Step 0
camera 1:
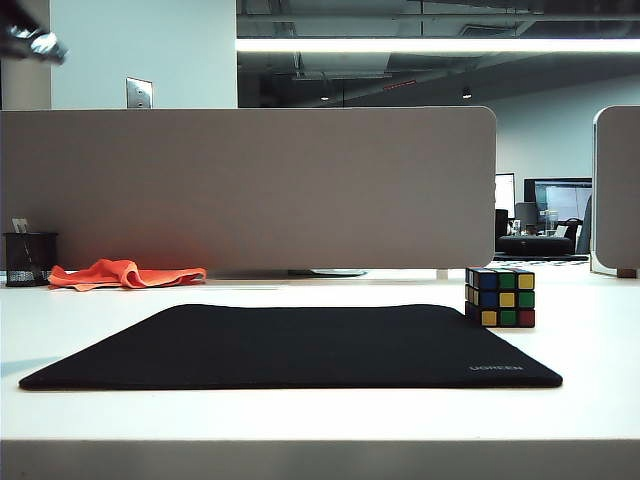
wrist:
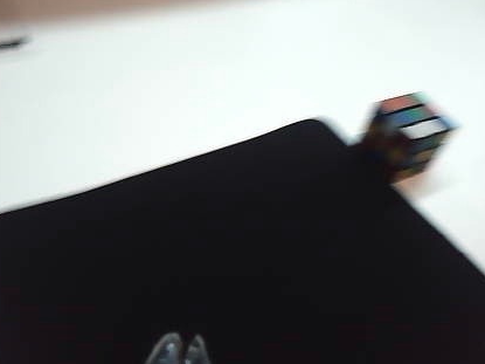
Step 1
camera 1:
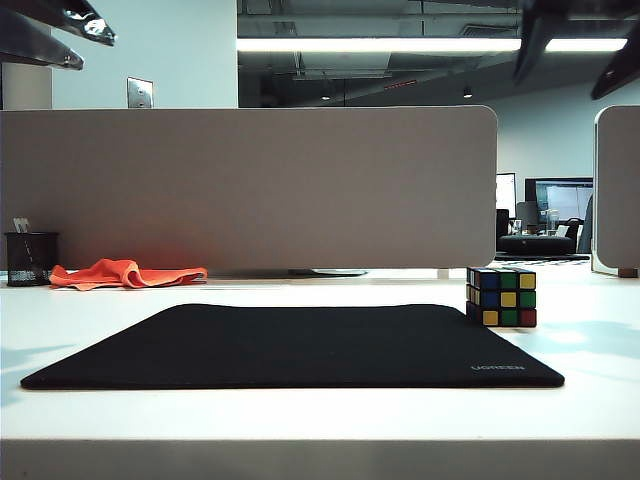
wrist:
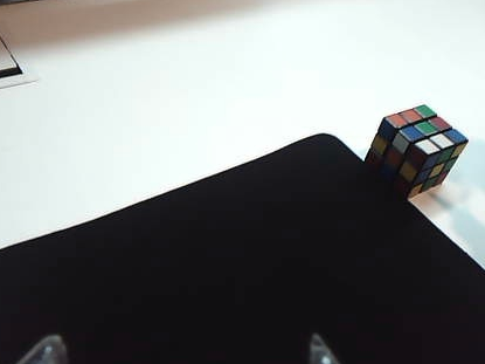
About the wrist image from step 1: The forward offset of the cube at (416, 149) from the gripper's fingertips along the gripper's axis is 34.5 centimetres.
